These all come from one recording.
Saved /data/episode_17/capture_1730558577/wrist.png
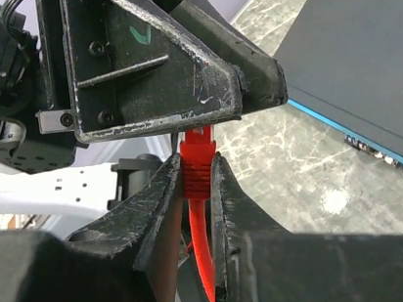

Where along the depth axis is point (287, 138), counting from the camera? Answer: 506 mm
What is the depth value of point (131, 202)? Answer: 100 mm
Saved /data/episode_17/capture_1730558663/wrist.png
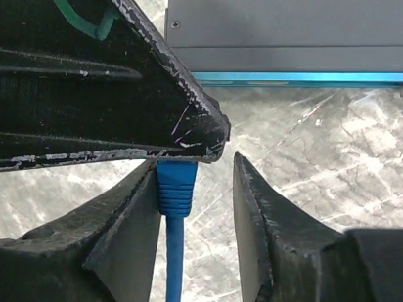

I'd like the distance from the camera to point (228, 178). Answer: 277 mm
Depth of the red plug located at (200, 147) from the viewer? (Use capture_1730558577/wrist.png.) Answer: 141 mm
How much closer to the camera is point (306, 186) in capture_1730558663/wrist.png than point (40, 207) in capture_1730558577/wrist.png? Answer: 186 mm
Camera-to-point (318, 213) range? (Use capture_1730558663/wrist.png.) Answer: 266 mm
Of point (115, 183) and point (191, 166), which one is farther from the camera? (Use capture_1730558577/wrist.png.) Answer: Point (115, 183)
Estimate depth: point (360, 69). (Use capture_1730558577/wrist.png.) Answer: 408 mm
